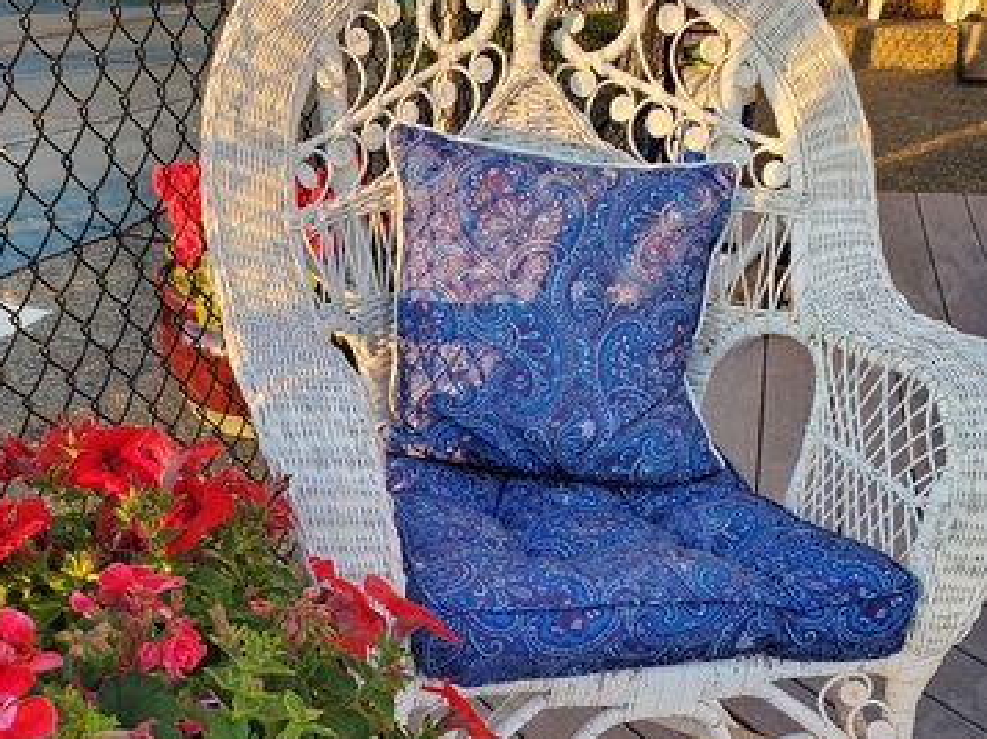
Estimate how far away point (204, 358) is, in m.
2.662
